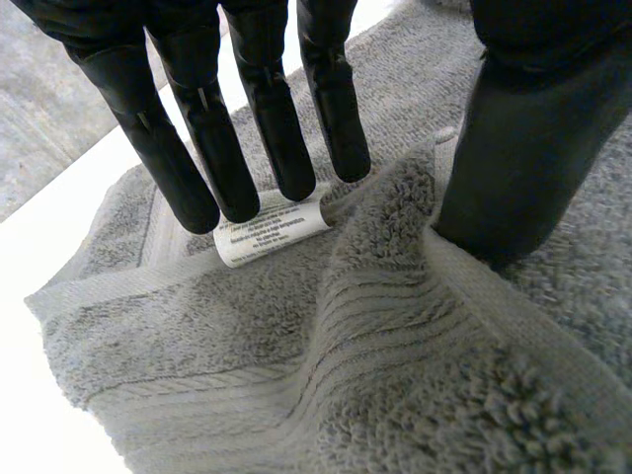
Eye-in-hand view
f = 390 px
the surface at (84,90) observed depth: 56 centimeters
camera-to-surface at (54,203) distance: 44 centimeters
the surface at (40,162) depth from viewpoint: 53 centimeters
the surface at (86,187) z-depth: 42 centimeters
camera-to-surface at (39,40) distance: 51 centimeters
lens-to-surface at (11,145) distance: 51 centimeters
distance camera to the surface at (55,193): 48 centimeters
